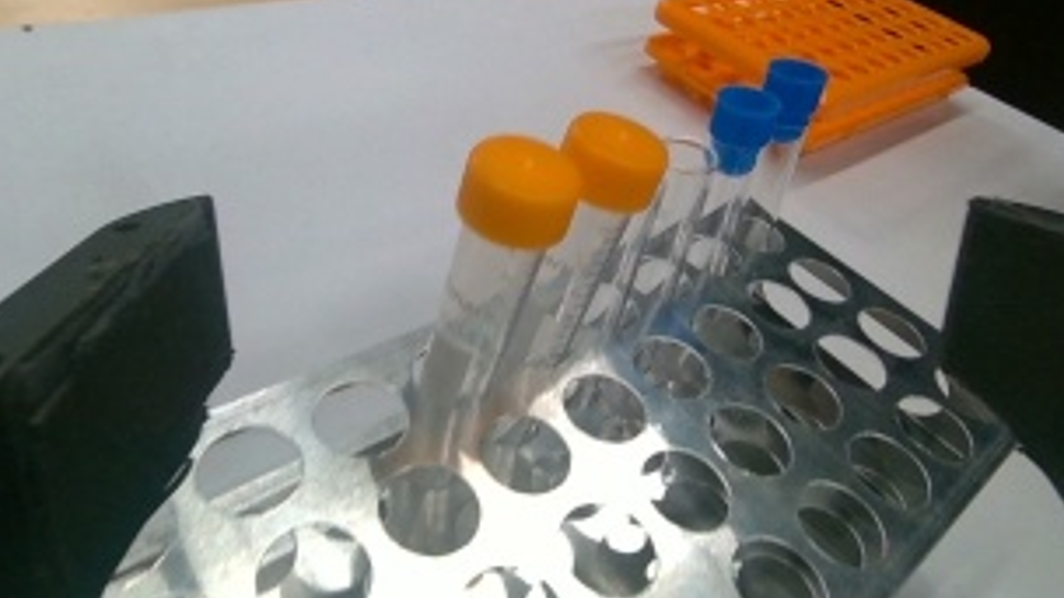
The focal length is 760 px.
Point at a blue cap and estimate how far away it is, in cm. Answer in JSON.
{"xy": [747, 110], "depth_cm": 18.8}
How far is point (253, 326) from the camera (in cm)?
25.8
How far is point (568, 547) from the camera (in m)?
0.14
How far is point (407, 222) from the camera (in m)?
0.32
